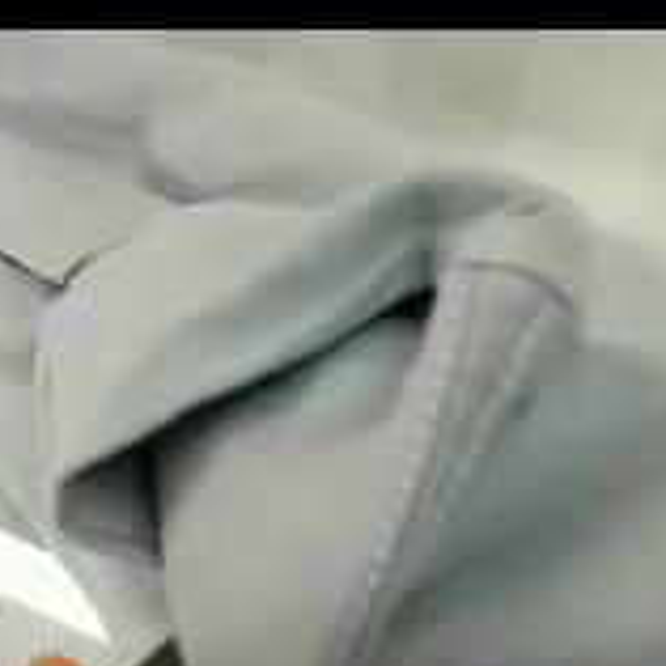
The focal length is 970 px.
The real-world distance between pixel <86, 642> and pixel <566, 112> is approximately 10.6 inches.
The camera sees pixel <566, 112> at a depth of 11.1 inches.
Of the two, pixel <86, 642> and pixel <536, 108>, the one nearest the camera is pixel <536, 108>.
